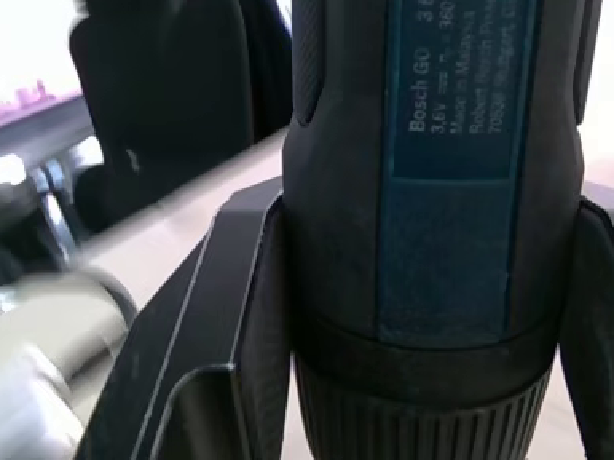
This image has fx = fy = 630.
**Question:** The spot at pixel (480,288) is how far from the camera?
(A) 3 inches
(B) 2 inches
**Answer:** (A)

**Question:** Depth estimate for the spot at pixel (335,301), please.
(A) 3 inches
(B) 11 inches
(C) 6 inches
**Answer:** (A)

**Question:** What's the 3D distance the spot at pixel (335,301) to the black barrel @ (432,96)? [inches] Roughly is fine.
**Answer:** 1 inch.

